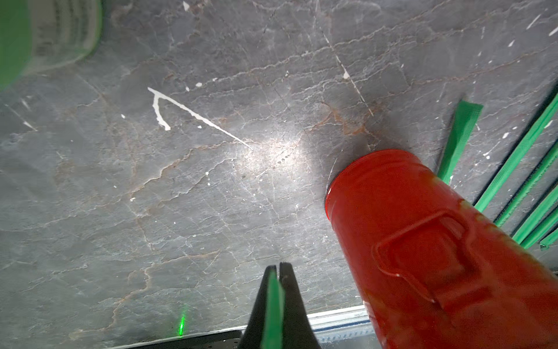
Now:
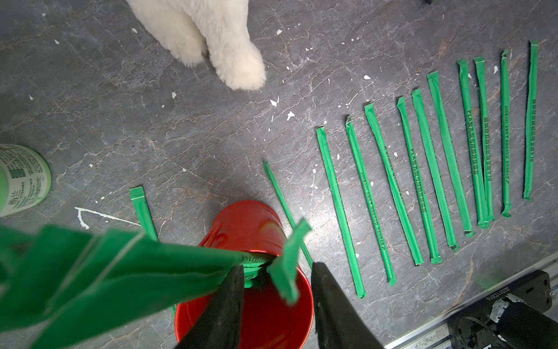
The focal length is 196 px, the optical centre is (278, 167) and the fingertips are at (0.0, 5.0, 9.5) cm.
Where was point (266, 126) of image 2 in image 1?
[512, 34]
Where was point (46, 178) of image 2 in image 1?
[95, 6]
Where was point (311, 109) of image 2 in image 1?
out of view
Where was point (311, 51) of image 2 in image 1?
out of view
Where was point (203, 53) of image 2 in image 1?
out of view
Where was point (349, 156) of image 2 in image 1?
out of view
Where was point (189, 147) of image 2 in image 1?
[375, 31]
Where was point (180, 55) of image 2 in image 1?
out of view
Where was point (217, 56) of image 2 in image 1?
out of view
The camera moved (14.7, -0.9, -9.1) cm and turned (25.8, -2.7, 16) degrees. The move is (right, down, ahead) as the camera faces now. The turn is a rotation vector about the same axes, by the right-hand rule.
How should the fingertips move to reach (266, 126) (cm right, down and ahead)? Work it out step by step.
Match in image 1: (512, 34)
Lens distortion: small
Without the rotation = (512, 34) rotated by (-25.8, 2.7, -16) degrees = (452, 88)
Disparity in x = 452 - 266 = 186 px
Pixels from centre = 452 - 278 = 174 px
Depth = (focal length · move right - pixels from centre · move ahead) / disparity = (196 · 14.7 - 174 · (-9.1)) / 186 = (2881.2 - (-1583.4)) / 186 = 4464.6 / 186 = 24.0 cm
Right of the camera ≈ -1.5 cm
Down from the camera ≈ -4.7 cm
From the fingertips = (right, down, depth) - fingertips = (-1.5, -4.7, 24.0) - (0.0, 5.0, 9.5) = (-1.5, -9.7, 14.5) cm
Would the fingertips close on that exact spot? no
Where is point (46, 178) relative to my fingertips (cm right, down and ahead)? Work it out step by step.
Match in image 1: (95, 6)
Lens distortion: small
Without the rotation = (95, 6) rotated by (-25.8, 2.7, -16) degrees = (120, 163)
Disparity in x = 120 - 46 = 74 px
Pixels from centre = 120 - 278 = -158 px
Depth = (focal length · move right - pixels from centre · move ahead) / disparity = (196 · 14.7 - (-158) · (-9.1)) / 74 = (2881.2 - 1437.8) / 74 = 1443.4 / 74 = 19.5 cm
Right of the camera = (x - centre x) · depth / focal length = (46 - 278) · 19.5 / 196 = -23.1 cm
Down from the camera = (y - centre y) · depth / focal length = (178 - 167) · 19.5 / 196 = 1.1 cm
From the fingertips = (right, down, depth) - fingertips = (-23.1, 1.1, 19.5) - (0.0, 5.0, 9.5) = (-23.1, -3.9, 10.0) cm
Would the fingertips close on that exact spot? no
